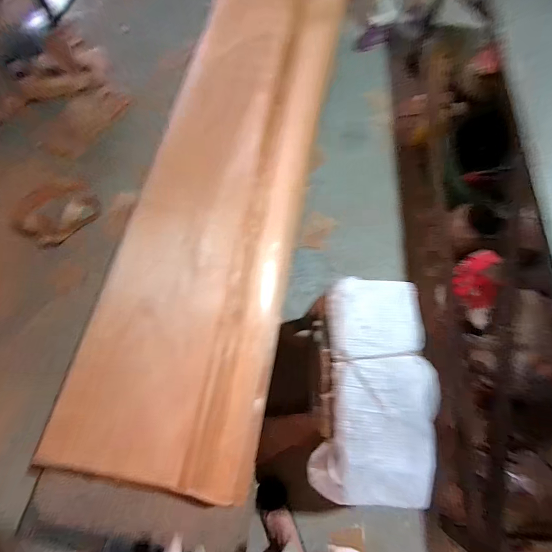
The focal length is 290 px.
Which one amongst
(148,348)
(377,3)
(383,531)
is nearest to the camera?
(148,348)

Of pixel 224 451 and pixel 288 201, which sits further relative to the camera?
pixel 288 201

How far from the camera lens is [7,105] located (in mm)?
1478

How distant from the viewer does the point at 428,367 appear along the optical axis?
609 mm

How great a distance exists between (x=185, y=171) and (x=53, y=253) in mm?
700

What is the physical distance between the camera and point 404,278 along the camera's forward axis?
116.7 centimetres

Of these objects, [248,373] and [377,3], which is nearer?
[248,373]

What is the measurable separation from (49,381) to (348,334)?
1.475 metres

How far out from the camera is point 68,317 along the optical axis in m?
1.368

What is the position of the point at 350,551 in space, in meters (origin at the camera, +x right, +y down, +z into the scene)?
(0.117, 0.431, 0.450)

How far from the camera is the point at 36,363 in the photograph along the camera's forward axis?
1266 mm

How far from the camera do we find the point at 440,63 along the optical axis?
131.2 centimetres

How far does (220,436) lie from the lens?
2.365 ft

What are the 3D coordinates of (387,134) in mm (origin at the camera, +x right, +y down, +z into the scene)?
(512, -647, 1316)

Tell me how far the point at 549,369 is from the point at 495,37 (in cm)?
112.2

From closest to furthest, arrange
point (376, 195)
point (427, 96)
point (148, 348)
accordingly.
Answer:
1. point (148, 348)
2. point (376, 195)
3. point (427, 96)

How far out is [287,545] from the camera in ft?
2.597

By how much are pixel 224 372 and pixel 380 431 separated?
39.6 cm

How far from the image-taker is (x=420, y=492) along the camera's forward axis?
54.7cm

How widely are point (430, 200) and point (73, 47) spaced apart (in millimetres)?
1843

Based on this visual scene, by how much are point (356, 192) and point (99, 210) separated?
113.1cm

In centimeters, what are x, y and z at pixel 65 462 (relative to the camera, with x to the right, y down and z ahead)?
(-52.5, 46.5, 71.8)
